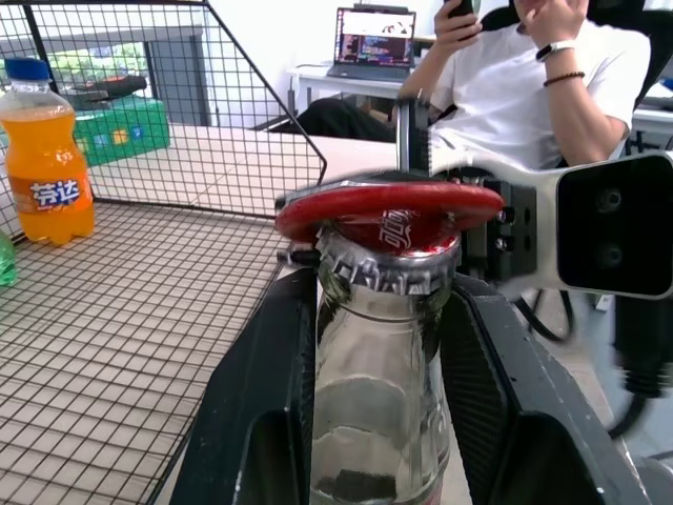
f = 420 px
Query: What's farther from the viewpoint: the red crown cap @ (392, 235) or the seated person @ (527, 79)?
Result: The seated person is further away.
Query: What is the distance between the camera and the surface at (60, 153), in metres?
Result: It's roughly 0.351 metres from the lens.
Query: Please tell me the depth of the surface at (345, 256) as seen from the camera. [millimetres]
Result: Approximately 73 millimetres.
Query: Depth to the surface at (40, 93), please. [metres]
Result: Roughly 0.336 metres.
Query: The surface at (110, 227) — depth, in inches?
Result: It's about 16.5 inches away.
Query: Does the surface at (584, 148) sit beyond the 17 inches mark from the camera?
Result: Yep.
